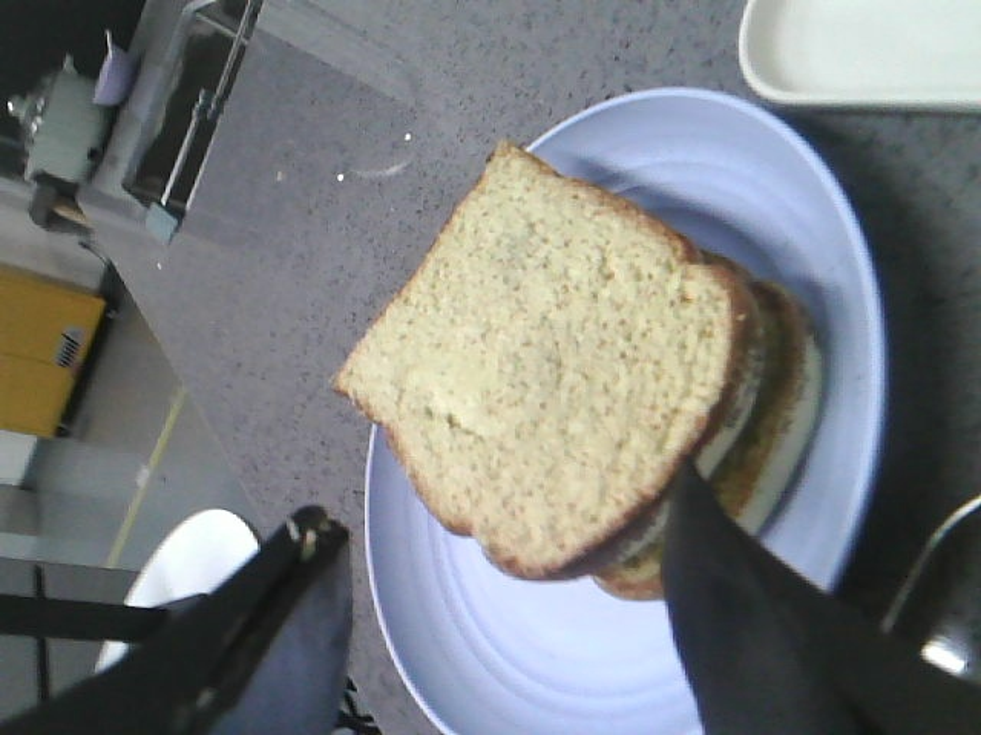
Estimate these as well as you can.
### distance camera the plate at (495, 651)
As far as I can tell, the plate at (495, 651) is 274 millimeters from the camera.

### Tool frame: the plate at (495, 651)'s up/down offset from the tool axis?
In the end effector frame, the vertical misalignment between the approach axis and the plate at (495, 651) is 127 millimeters down.

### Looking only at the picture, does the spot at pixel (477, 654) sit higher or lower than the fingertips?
The spot at pixel (477, 654) is lower in the picture.

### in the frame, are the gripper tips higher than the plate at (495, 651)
Yes.

